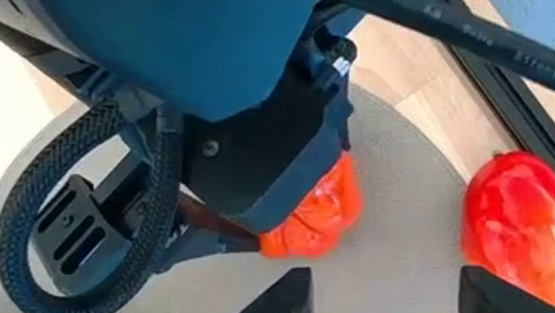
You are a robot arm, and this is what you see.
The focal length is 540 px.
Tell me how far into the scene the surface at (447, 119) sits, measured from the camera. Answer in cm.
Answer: 32.2 centimetres, roughly.
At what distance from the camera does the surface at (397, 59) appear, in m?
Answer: Approximately 0.336 metres.
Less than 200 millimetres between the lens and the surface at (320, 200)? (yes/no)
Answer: no
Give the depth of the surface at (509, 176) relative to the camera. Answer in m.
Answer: 0.264 metres from the camera.
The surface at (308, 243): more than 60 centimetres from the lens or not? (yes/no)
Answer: no
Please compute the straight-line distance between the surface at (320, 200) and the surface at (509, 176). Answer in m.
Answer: ~0.098 metres
